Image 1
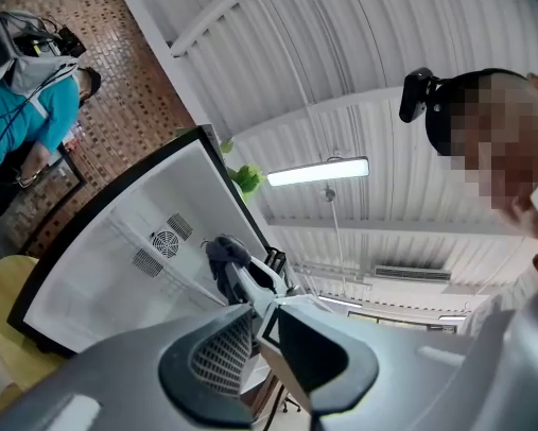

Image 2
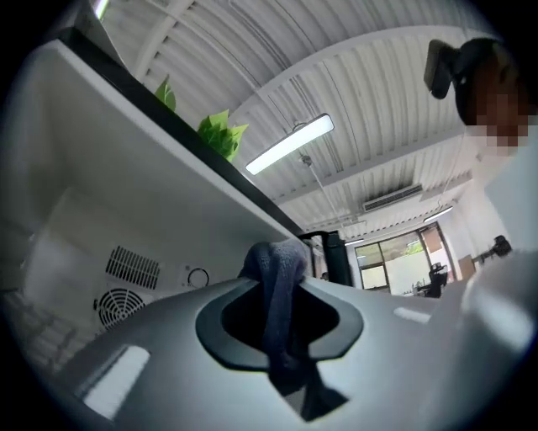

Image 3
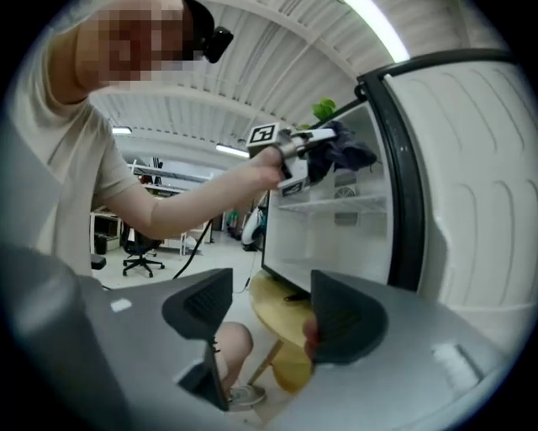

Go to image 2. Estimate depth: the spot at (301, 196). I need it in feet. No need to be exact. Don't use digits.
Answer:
Eight feet
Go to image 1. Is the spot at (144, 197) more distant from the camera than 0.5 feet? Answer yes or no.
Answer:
Yes
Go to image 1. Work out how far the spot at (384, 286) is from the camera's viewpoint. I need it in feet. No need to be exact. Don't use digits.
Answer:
Nine feet
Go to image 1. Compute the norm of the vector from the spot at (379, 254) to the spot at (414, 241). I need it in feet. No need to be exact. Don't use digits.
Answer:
Two feet
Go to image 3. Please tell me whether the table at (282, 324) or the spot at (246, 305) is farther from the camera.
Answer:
The spot at (246, 305)
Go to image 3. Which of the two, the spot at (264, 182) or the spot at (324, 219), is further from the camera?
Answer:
The spot at (324, 219)
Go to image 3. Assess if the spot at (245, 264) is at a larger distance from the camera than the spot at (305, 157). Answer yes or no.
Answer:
Yes
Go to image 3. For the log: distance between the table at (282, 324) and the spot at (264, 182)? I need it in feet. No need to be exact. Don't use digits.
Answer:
One foot
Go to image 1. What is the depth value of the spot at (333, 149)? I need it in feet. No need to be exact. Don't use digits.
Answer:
Six feet
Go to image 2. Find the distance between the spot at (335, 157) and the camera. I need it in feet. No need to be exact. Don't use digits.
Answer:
Six feet
